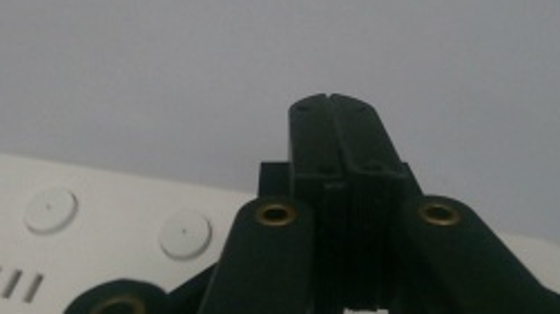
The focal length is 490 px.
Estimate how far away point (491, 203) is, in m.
0.181
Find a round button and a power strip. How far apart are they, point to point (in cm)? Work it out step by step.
Round button: pixel (52, 210), depth ≈ 14.2 cm
Power strip: pixel (14, 230), depth ≈ 14.0 cm
Gap in the image plane ≈ 1.1 cm
Depth gap = 14.2 - 14.0 = 0.2 cm
Total distance = √(gap in the image plane² + depth gap²) = √(1.1² + 0.2²) = 1.1 cm
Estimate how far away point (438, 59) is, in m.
0.229
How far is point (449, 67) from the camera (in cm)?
22.6
